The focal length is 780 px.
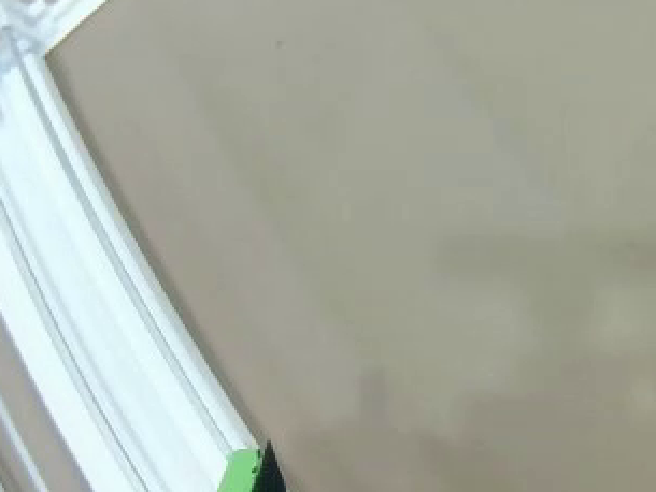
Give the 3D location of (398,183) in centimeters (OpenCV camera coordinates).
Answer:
(2.3, -2.1, 25.7)

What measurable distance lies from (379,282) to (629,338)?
82 millimetres

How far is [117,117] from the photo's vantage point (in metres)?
0.294

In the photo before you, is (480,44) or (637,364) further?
(480,44)

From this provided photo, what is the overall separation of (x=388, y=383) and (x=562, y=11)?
136 millimetres

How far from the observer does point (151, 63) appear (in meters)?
0.291

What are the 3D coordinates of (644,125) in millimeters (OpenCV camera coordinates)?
(100, -38, 232)

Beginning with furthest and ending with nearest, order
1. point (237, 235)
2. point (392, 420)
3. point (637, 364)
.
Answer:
point (237, 235), point (392, 420), point (637, 364)

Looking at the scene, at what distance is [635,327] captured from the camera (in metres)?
0.229

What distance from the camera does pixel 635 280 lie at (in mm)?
230

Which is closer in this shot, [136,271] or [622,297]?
[622,297]

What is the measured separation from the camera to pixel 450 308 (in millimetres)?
248

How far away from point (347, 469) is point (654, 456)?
100 millimetres

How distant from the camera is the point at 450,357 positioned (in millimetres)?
247

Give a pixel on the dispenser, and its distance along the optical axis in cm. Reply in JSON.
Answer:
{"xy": [9, 295], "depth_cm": 29.7}

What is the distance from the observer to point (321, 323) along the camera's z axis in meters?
0.261

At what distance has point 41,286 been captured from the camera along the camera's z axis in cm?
29.2

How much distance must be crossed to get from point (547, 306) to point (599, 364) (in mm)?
25
